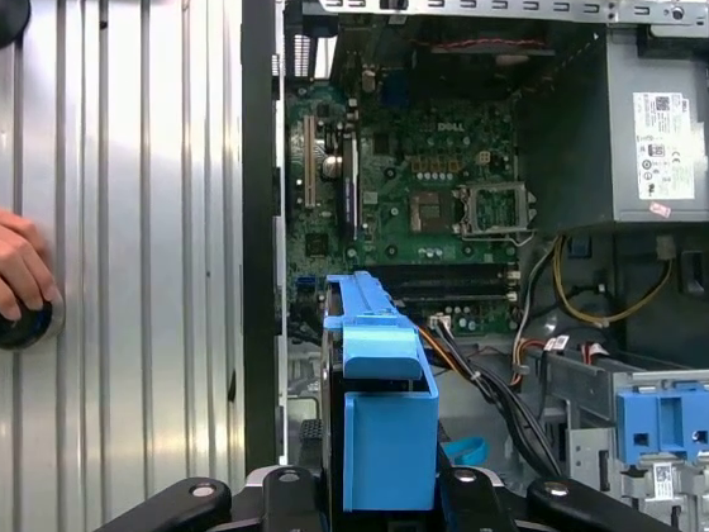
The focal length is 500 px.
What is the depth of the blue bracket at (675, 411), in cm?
33.1
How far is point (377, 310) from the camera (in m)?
0.130
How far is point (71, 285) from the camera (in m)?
0.475
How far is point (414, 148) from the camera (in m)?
0.488
